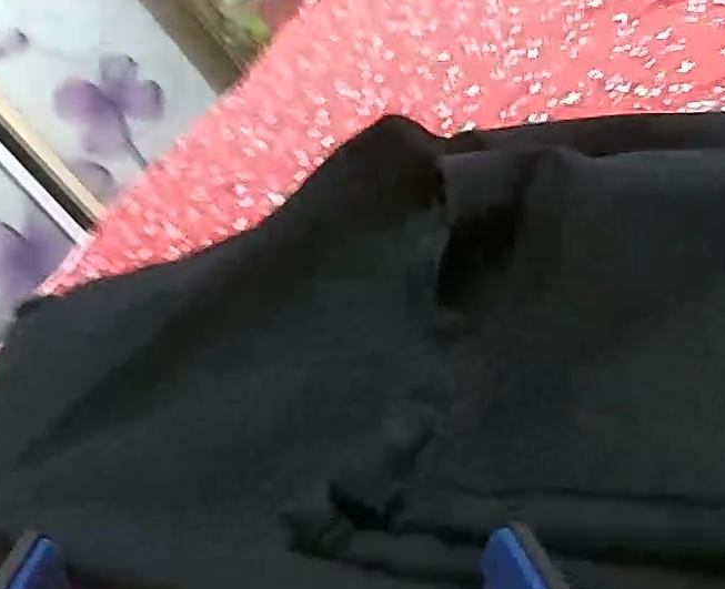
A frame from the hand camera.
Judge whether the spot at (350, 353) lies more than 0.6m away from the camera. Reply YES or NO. NO.
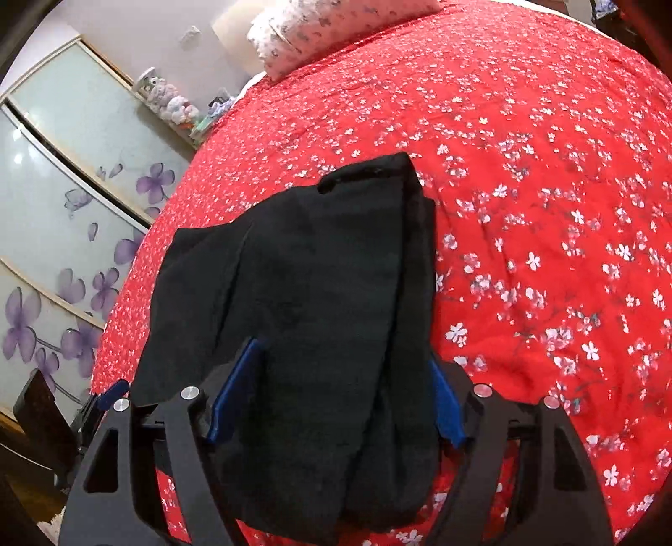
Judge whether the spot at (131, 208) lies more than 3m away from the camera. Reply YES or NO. NO.
